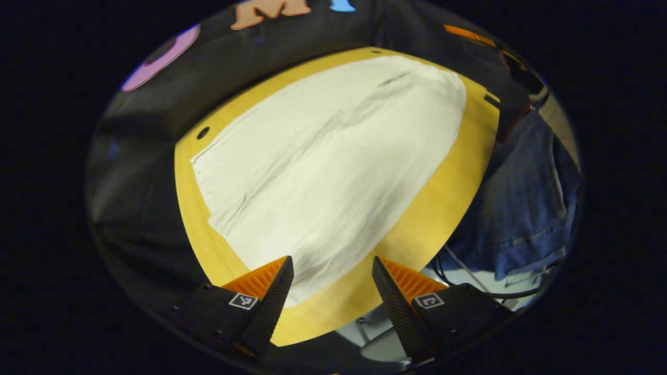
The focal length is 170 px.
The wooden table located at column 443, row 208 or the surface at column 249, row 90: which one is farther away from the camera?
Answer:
the surface at column 249, row 90
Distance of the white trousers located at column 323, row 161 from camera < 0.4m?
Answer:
yes
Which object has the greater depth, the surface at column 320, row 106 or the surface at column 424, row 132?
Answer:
the surface at column 320, row 106
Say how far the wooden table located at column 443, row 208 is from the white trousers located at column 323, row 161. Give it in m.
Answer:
0.184m
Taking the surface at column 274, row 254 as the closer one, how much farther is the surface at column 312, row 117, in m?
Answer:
0.071m
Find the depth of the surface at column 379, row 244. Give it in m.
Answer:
0.188m
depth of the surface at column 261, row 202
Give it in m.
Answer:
0.214m
